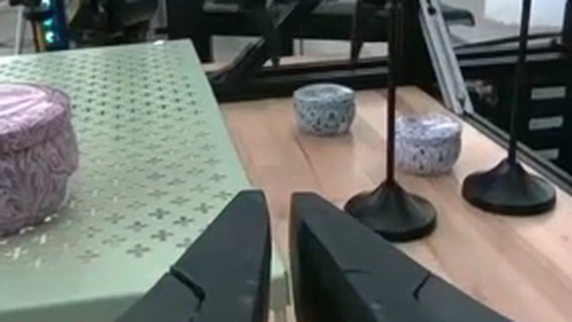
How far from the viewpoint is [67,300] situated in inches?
7.41

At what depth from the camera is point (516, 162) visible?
1.865 ft

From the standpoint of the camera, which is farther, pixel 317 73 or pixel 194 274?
pixel 317 73

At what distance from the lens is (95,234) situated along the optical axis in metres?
0.219

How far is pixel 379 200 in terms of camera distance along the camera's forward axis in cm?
52.2

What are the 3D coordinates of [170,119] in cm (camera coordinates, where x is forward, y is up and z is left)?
(31.3, 2.0, 5.7)

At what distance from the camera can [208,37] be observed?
1.082m

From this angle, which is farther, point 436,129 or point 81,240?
point 436,129

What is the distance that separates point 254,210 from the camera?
98 millimetres

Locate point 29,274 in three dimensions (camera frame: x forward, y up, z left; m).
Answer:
(0.199, -0.035, 0.080)

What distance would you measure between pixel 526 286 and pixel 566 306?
0.085ft

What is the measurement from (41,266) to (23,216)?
0.96 inches

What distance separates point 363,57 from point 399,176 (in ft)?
1.074

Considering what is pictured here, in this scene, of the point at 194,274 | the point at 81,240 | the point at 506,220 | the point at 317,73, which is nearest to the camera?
the point at 194,274

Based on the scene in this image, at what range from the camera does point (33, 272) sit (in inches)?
7.88

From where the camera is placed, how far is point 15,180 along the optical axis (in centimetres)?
21.0

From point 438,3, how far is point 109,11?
1.308 feet

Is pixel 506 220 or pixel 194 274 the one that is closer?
pixel 194 274

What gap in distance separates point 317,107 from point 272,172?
0.380ft

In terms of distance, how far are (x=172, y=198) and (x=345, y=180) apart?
14.35 inches

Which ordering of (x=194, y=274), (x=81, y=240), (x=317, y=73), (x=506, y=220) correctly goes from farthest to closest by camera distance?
(x=317, y=73) > (x=506, y=220) > (x=81, y=240) > (x=194, y=274)

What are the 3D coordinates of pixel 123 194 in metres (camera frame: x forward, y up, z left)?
(0.245, -0.012, 0.062)

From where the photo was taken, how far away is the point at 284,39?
0.807 meters
